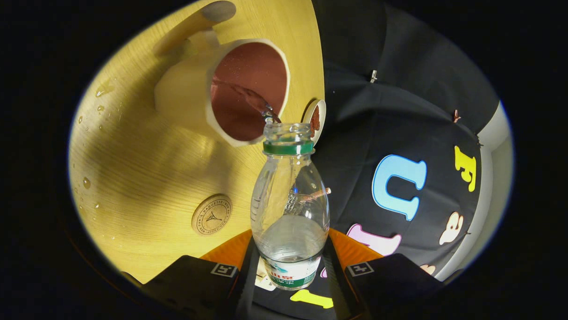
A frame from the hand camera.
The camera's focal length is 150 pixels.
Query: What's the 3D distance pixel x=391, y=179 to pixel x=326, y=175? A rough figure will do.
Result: About 30 cm, straight-line.
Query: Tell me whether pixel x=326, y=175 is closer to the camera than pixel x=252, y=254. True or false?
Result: false
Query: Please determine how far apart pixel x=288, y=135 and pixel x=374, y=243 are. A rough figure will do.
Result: Close to 68 cm.
